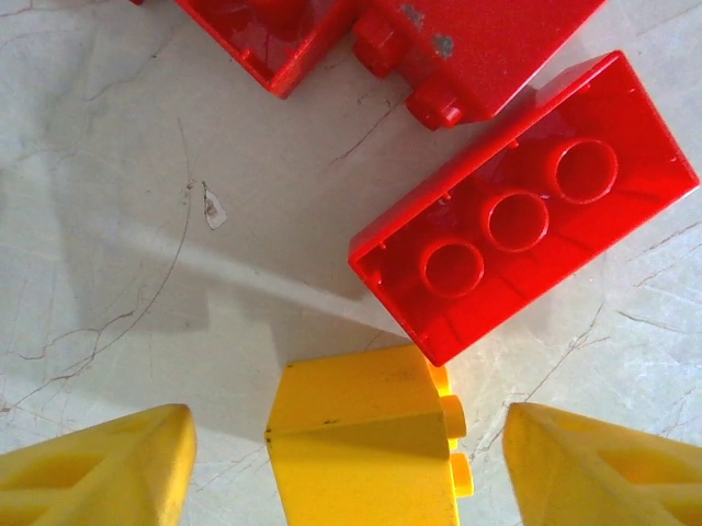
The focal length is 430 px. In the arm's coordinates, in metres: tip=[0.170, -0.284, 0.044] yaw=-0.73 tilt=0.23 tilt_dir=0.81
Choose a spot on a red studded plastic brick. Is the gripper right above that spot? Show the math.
Red studded plastic brick: pixel (584, 163)
Spot straight below the gripper: (348, 427)
Error right in the image ~ 0.048 m
Error up in the image ~ 0.055 m
Image right, in the arm's axes = (cos(yaw), sin(yaw)) = (cos(-0.73), sin(-0.73)) = (0.745, -0.667)
Image up, in the arm's axes = (-sin(yaw), cos(yaw)) = (0.667, 0.745)
Move = error right * image right + error up * image up = 0.048 * (0.745, -0.667) + 0.055 * (0.667, 0.745) = (0.072, 0.009) m
New position = tip + move = (0.170, -0.284) + (0.072, 0.009) = (0.242, -0.275) m
Length of the move = sqrt(0.072**2 + 0.009**2) = 0.073 m
Lined up (within 0.02 m)? 0.073 >= 0.02, so no
